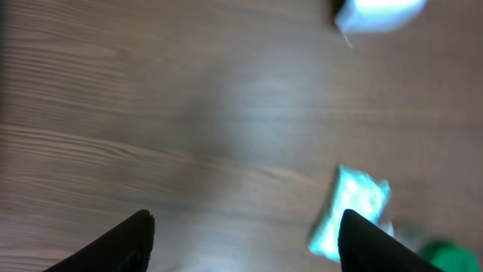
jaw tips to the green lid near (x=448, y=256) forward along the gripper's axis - 12.8 cm
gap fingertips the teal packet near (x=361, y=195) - 30.7 cm
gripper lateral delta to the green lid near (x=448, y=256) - Right 24.7 cm
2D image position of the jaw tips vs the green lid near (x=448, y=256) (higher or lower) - Higher
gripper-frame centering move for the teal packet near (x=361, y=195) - Right 16.9 cm, down 15.5 cm
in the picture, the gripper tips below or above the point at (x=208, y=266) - Above
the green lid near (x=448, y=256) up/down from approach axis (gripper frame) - Down 18.4 cm
